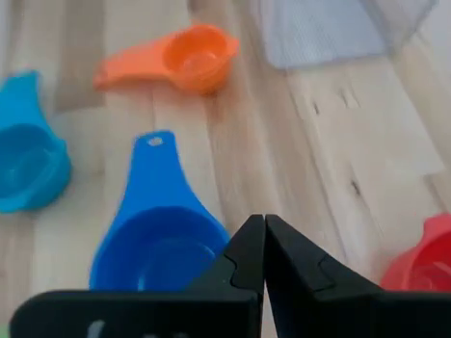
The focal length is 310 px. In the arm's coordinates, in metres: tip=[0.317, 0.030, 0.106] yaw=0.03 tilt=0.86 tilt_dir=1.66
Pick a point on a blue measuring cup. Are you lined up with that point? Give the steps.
Blue measuring cup: pixel (17, 163)
Going straight down, the gripper lands at: (264, 285)
Gap right in the image: about -0.188 m
Gap up in the image: about 0.089 m
Image right, in the arm's axes = (cos(yaw), sin(yaw)) = (cos(0.03), sin(0.03)) = (1.000, 0.030)
Image up, in the arm's axes = (-sin(yaw), cos(yaw)) = (-0.030, 1.000)
Move = gap right * image right + gap up * image up = -0.188 * (1.000, 0.030) + 0.089 * (-0.030, 1.000) = (-0.191, 0.083) m
New position = tip + move = (0.317, 0.030) + (-0.191, 0.083) = (0.126, 0.113) m
Length of the move = sqrt((-0.191)^2 + 0.083^2) = 0.208 m
Lined up (within 0.02 m)? 0.208 >= 0.02, so no
